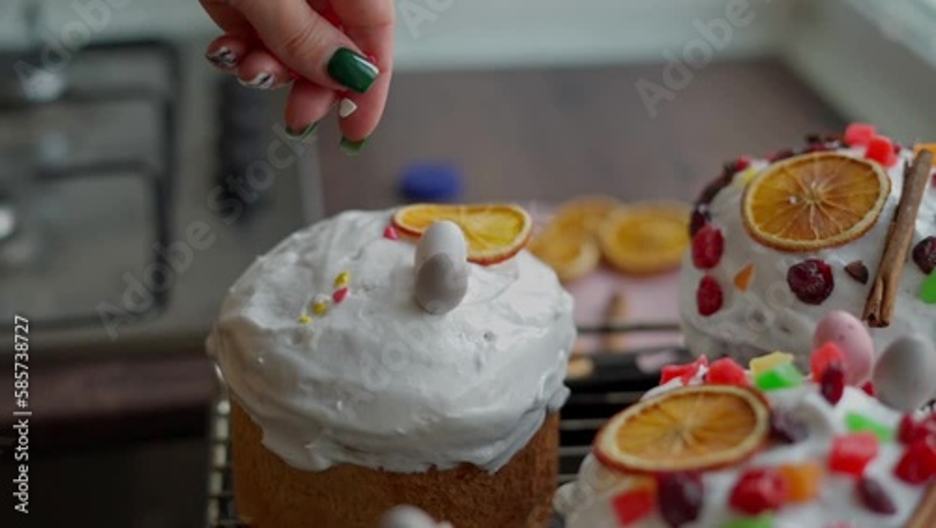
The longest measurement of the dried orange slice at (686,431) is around 2.2 inches.
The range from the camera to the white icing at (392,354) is 27.5 inches.
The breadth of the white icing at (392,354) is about 5.1 inches.
